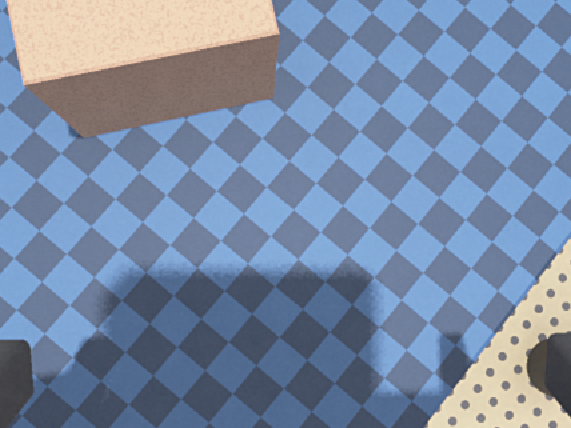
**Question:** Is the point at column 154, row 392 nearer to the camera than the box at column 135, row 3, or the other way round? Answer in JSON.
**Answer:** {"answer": "box at column 135, row 3"}

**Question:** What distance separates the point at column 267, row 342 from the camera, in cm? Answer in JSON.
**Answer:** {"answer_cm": 24.8}

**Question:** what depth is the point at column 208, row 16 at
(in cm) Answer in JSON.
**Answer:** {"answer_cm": 19.0}

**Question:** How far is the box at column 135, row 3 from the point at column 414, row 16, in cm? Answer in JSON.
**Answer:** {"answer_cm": 11.5}

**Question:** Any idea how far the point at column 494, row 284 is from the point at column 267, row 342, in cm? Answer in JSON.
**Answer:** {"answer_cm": 8.3}

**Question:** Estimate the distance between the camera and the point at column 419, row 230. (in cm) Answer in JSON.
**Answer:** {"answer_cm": 25.4}

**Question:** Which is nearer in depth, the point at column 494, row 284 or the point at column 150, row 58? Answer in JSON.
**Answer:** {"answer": "point at column 150, row 58"}

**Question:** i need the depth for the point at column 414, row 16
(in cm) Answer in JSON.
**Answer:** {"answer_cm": 26.2}

